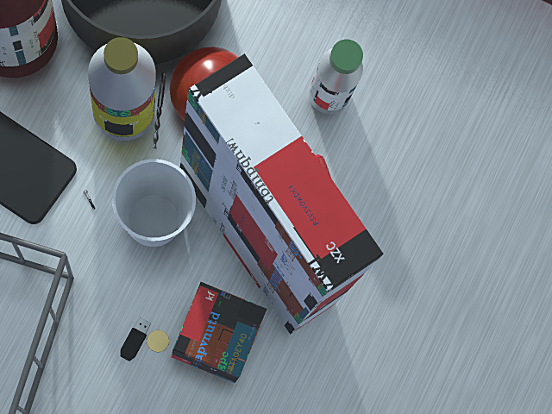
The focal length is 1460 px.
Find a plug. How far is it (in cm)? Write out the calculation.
Position in the image: (134, 340)
Opposite edges: (125, 358), (145, 321)
Apparent size = sqrt((145 - 125)^2 + (358 - 321)^2) = 42 px
True size: about 4.1 cm
Distance = focal length * true size / apparent size = 1460 * 4.1 / 42 = 142.5 cm
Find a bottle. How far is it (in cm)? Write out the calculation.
Position in the image: (122, 89)
Opposite edges: (90, 88), (154, 88)
Apparent size = 154 - 90 = 64 px
True size: about 5.9 cm
Distance = focal length * true size / apparent size = 1460 * 5.9 / 64 = 134.6 cm
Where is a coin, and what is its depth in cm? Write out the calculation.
Position in the image: (158, 341)
Opposite edges: (147, 341), (168, 341)
Apparent size = 168 - 147 = 21 px
True size: about 2.1 cm
Distance = focal length * true size / apparent size = 1460 * 2.1 / 21 = 146.0 cm
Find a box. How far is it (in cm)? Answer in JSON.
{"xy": [272, 196], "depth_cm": 115.0}
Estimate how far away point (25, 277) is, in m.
1.418
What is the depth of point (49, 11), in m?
1.361
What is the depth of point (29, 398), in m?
1.388
